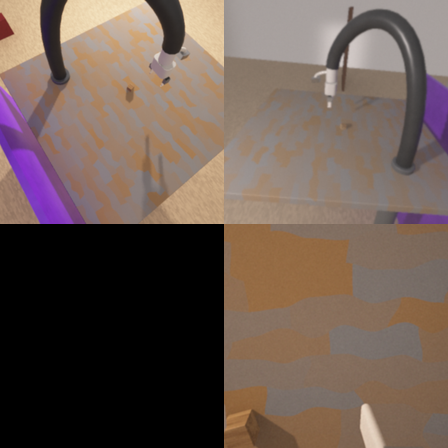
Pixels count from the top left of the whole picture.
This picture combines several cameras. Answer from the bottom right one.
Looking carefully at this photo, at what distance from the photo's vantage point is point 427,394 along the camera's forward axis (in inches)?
9.79

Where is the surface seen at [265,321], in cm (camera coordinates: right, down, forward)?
(-6.5, -1.3, 20.9)

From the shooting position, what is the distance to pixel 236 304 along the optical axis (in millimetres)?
201

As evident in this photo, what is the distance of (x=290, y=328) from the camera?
0.213 metres

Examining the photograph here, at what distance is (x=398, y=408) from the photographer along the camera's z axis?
0.820ft

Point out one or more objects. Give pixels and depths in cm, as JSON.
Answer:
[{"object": "cube", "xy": [241, 430], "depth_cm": 21.0}]

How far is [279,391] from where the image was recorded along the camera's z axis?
23.0 centimetres

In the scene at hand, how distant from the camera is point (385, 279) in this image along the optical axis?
0.689ft

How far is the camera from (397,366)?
9.29 inches

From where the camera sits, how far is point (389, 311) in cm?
21.9
